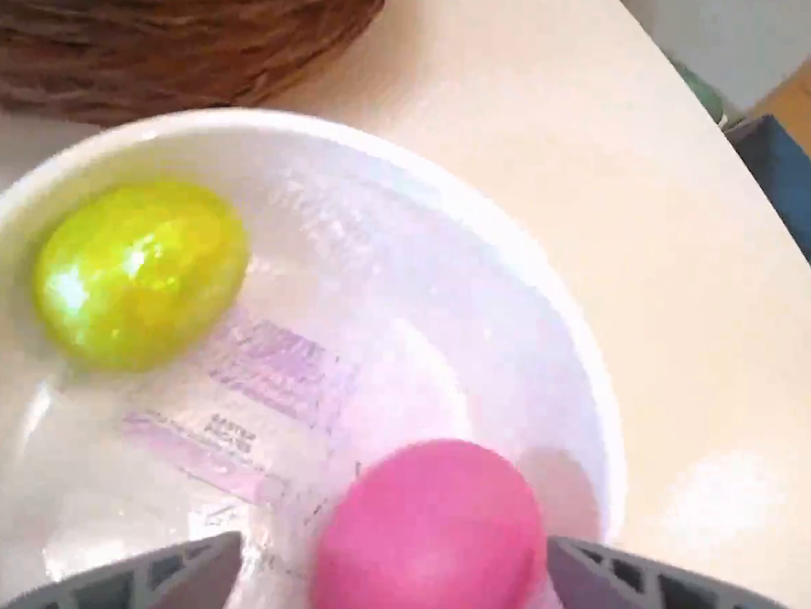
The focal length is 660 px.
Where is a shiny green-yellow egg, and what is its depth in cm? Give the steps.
Location: (141, 273)
Endpoints: (54, 344), (225, 200)
Apparent size = sqrt((225 - 54)^2 + (344 - 200)^2) = 224 px
Physical size ≈ 4.4 cm
Depth = focal length * physical size / apparent size = 660 * 4.4 / 224 = 13.0 cm
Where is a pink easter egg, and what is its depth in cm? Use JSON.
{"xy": [424, 562], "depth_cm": 11.7}
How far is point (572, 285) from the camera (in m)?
0.236
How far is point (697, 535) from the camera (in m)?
0.212
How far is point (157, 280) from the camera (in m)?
0.121
